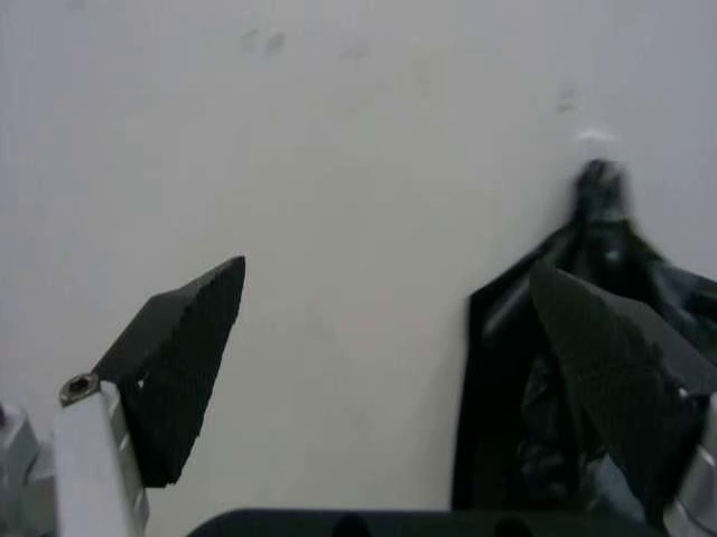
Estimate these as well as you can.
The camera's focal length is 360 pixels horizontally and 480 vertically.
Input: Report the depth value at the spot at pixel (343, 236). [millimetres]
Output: About 467 millimetres
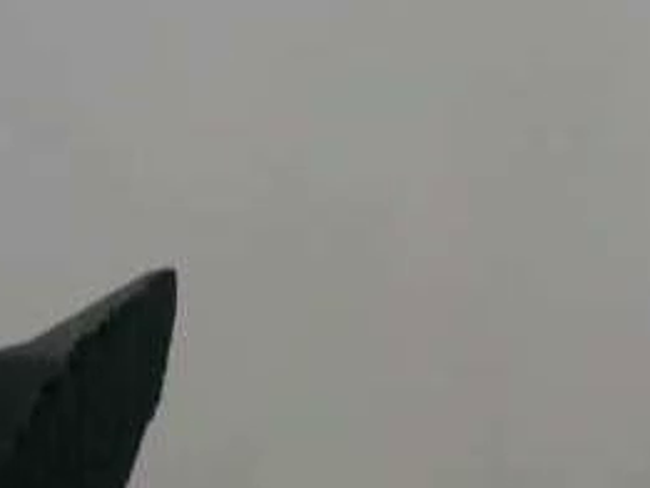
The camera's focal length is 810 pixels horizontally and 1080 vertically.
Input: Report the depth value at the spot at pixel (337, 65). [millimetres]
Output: About 491 millimetres
